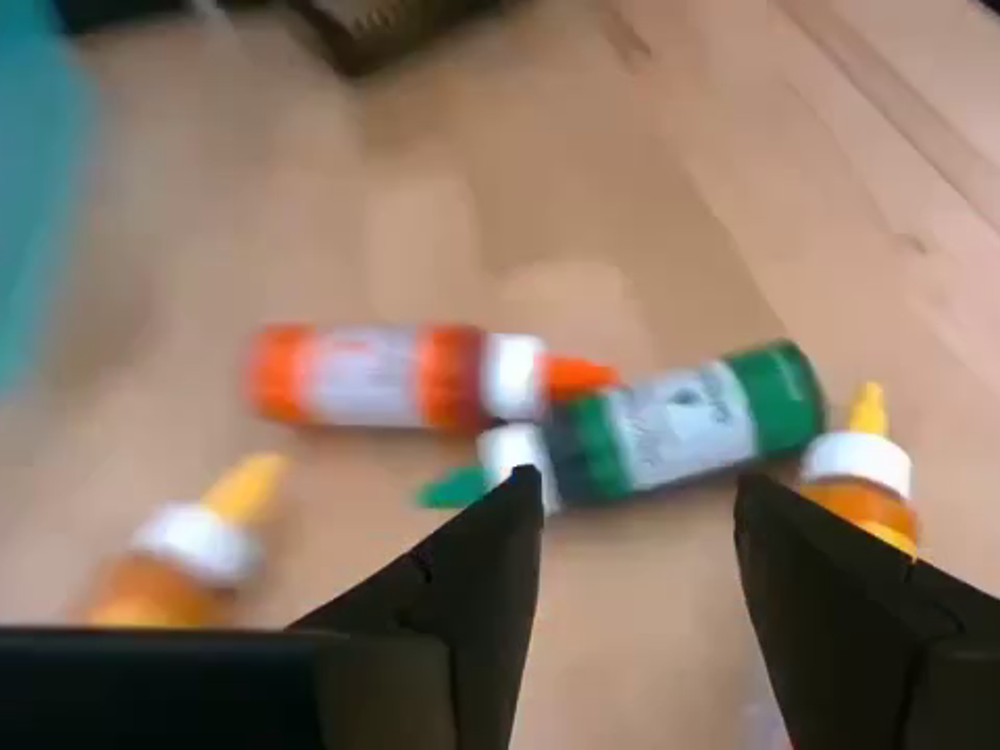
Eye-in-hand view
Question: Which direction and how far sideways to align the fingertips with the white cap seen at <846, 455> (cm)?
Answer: Should be 6 cm right.

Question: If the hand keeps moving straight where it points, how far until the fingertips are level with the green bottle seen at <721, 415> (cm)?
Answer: Around 8 cm to go.

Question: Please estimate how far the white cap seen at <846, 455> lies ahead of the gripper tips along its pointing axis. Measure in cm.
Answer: I'd say 7 cm.

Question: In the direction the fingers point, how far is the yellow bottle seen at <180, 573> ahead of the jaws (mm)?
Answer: Around 61 mm to go.

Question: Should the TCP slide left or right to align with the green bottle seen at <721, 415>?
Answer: I'm going with right.

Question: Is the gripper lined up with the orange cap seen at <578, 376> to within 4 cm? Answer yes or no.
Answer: Yes

